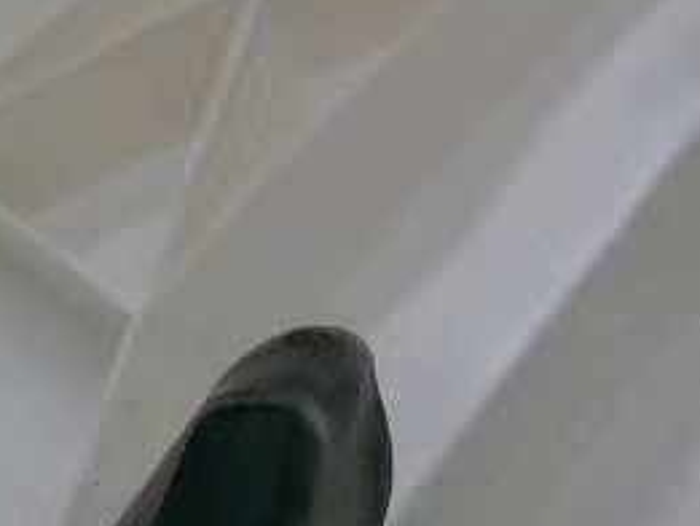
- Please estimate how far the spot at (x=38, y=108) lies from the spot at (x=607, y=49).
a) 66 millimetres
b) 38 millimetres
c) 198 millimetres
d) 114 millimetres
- d) 114 millimetres
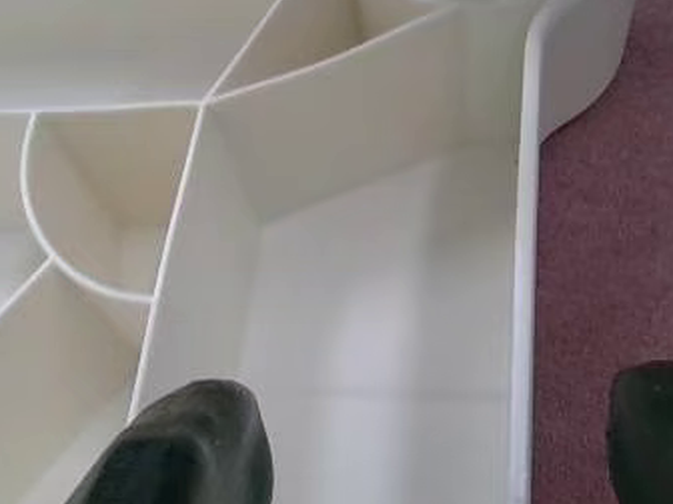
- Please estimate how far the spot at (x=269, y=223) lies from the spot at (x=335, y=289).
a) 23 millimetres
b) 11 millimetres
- a) 23 millimetres
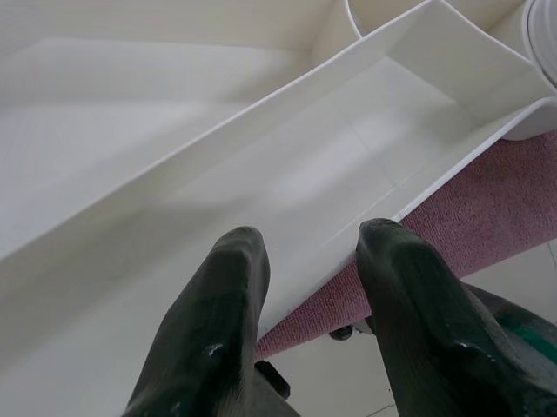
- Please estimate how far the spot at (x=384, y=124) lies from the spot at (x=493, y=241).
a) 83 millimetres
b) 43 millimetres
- a) 83 millimetres
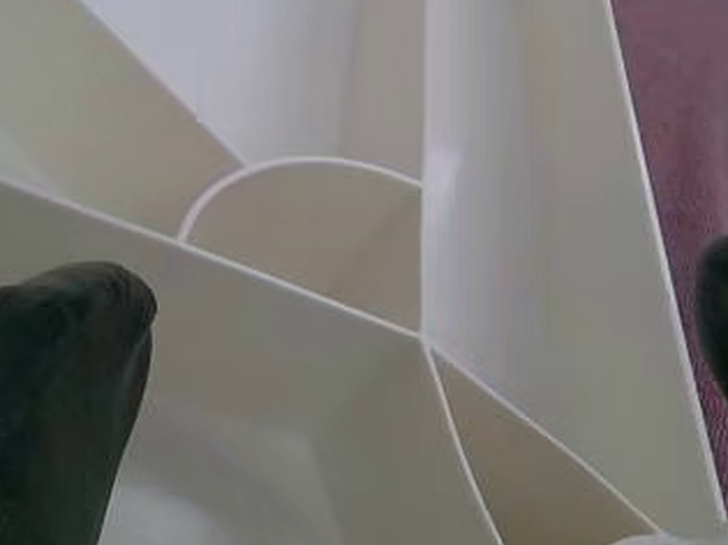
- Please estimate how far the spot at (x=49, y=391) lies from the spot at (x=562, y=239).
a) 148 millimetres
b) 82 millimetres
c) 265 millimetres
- a) 148 millimetres
